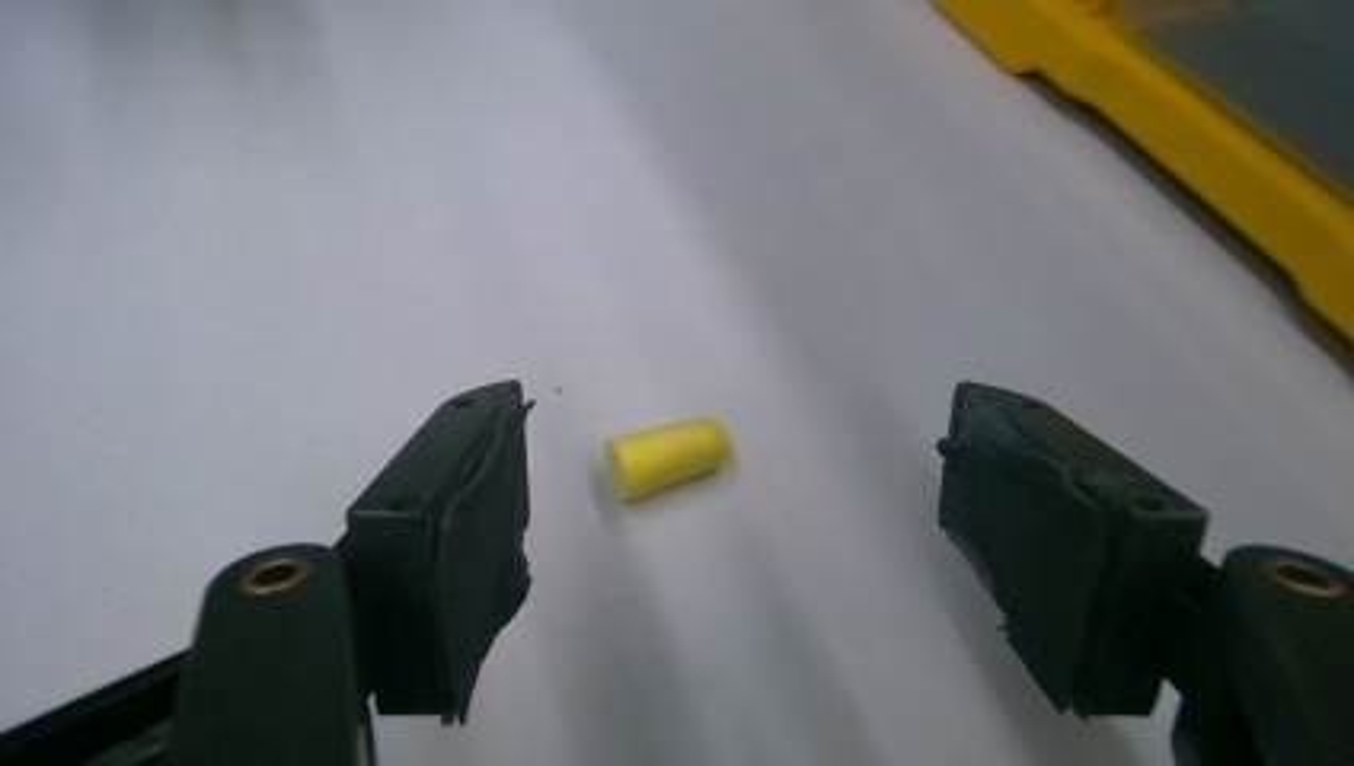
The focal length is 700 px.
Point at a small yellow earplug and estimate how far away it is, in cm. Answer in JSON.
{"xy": [659, 454], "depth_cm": 13.3}
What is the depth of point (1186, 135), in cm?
19.5
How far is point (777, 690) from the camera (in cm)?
12.1
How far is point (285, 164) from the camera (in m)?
0.188
